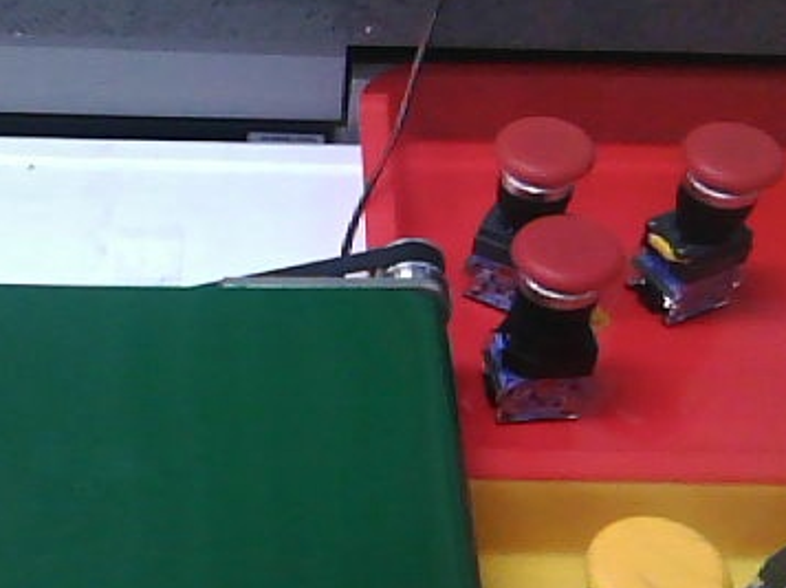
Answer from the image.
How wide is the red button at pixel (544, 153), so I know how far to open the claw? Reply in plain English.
1.4 inches, roughly.
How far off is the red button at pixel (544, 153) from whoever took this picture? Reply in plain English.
It's about 16.2 inches away.
